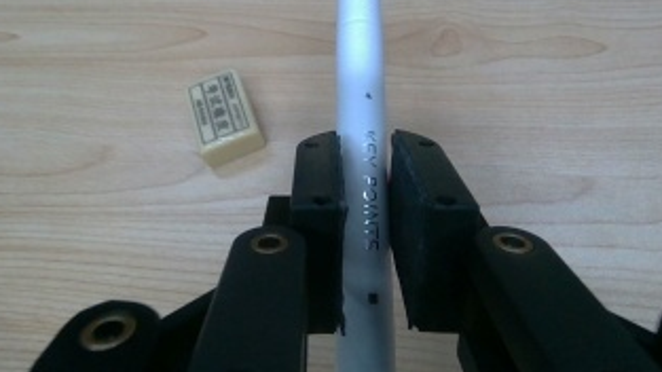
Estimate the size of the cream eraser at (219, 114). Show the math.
Actual size: about 3.3 cm
Edges: (206, 78), (236, 157)
Apparent size = sqrt((236 - 206)^2 + (157 - 78)^2) = 85 px
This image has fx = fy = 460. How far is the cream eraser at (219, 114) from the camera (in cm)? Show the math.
Distance from the camera = focal length * actual size / apparent size = 460 * 3.3 / 85 = 17.9 cm
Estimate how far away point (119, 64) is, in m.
0.204
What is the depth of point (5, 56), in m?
0.217
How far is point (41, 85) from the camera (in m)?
0.205
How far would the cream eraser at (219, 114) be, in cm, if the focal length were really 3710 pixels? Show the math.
Distance from the camera = focal length * actual size / apparent size = 3710 * 3.3 / 85 = 144.0 cm
